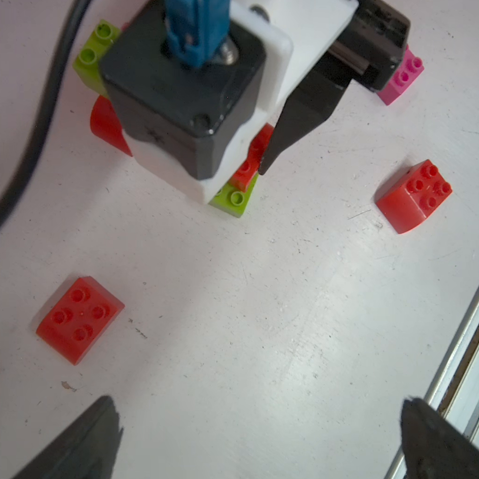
Would a gripper starting at the right edge of the image have more or less risk of hitting the red rounded lego brick at x=103, y=118 than one at the left edge?
less
Would swinging the camera right bring the red rounded lego brick at x=103, y=118 closer to the middle of the image?
no
If the photo were a map with north at the top, would the red rounded lego brick at x=103, y=118 be north of the lime green brick at x=94, y=44?
no
